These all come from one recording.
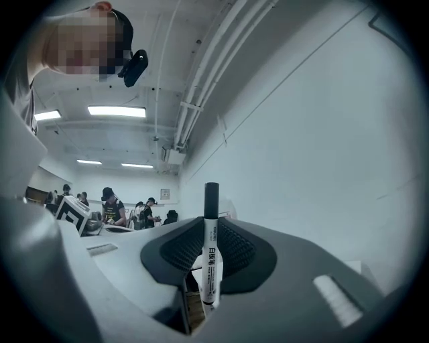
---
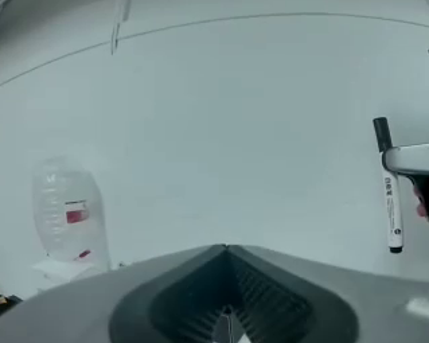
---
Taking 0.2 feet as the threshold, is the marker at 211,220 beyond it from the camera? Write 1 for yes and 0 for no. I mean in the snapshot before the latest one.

1

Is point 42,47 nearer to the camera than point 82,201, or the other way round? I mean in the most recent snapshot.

point 82,201

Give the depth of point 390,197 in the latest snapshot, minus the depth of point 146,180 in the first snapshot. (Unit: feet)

-12.4

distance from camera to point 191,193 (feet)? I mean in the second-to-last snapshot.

8.9

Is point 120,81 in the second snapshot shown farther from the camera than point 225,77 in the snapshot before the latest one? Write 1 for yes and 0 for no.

0

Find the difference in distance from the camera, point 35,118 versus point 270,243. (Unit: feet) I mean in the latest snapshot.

0.6

